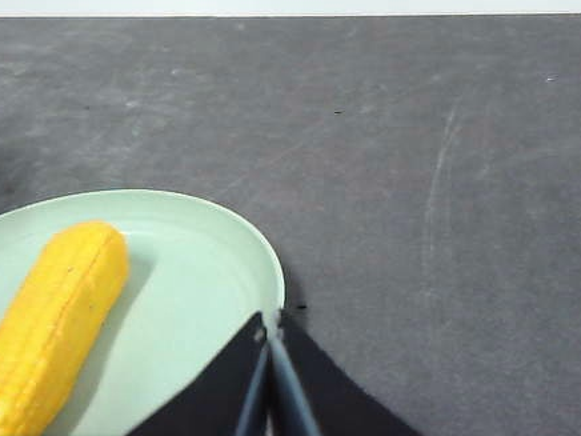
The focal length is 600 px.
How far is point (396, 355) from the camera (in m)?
0.285
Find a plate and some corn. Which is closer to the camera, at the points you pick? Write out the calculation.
Plate: pixel (204, 268), depth ~ 33.6 cm
Corn: pixel (24, 375), depth ~ 23.7 cm
Comparison: 23.7 < 33.6
Closer to the camera: corn
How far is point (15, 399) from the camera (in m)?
0.230
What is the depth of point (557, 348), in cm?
28.3
